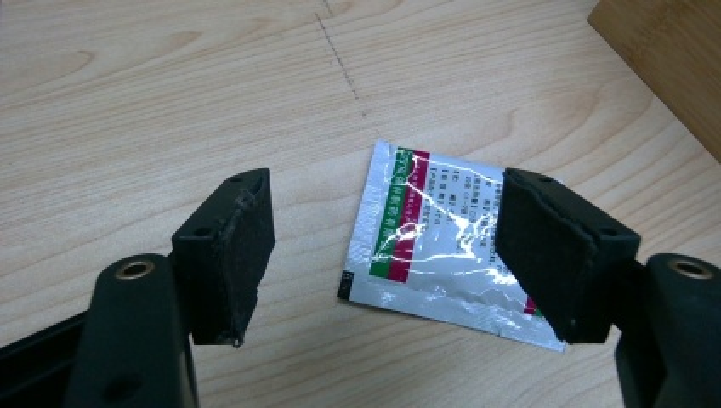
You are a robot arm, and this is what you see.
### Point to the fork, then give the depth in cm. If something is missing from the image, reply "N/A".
N/A

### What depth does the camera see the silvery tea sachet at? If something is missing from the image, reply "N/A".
13.8 cm

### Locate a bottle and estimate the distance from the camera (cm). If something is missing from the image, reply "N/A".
N/A

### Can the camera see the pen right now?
No

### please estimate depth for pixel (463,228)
14.0 cm

